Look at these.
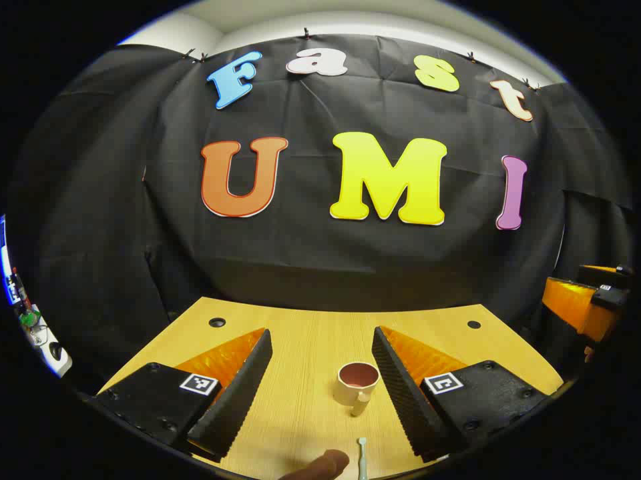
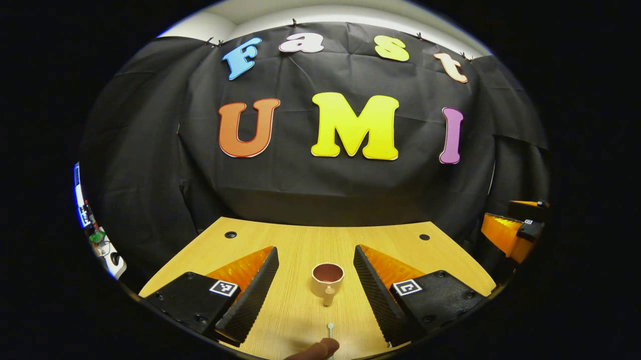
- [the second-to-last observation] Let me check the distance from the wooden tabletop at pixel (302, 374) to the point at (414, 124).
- 83.4 centimeters or so.
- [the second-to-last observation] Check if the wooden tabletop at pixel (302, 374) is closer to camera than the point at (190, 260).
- Yes
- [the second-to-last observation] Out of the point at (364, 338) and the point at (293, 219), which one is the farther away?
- That would be the point at (293, 219).
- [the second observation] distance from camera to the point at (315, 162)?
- Maybe 60.5 centimeters.
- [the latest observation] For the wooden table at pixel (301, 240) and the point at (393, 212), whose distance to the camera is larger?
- The point at (393, 212) is farther.
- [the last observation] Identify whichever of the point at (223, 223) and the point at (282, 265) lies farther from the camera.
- The point at (223, 223), it's more distant.
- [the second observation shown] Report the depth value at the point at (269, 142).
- 60.0 centimeters, roughly.
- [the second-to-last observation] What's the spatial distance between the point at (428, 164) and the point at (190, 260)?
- Approximately 84.7 centimeters.
